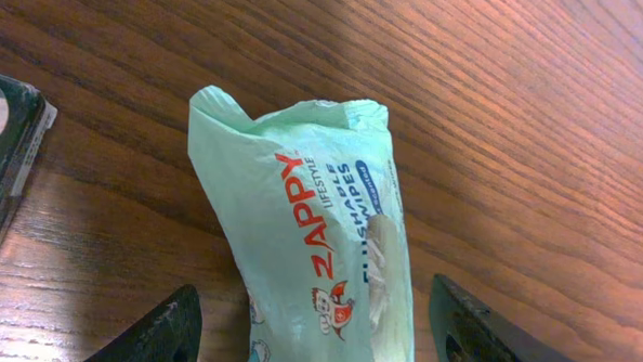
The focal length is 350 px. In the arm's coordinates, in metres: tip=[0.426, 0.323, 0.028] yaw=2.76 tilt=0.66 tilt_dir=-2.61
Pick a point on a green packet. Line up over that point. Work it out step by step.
Green packet: pixel (297, 169)
Where the gripper would land: (303, 311)
Gap right in the picture ≈ -0.010 m
Gap up in the picture ≈ 0.037 m
Picture right, in the arm's axes = (cos(yaw), sin(yaw)) = (cos(2.76), sin(2.76)) = (-0.928, 0.372)
Picture up, in the arm's axes = (-sin(yaw), cos(yaw)) = (-0.372, -0.928)
Move = gap right * picture right + gap up * picture up = -0.010 * (-0.928, 0.372) + 0.037 * (-0.372, -0.928) = (-0.004, -0.038) m
Target = tip + move = (0.426, 0.323) + (-0.004, -0.038) = (0.422, 0.285) m
Distance to move = sqrt((-0.004)^2 + (-0.038)^2) = 0.038 m
Lined up before the move (within 0.02 m)? 0.038 >= 0.02, so no
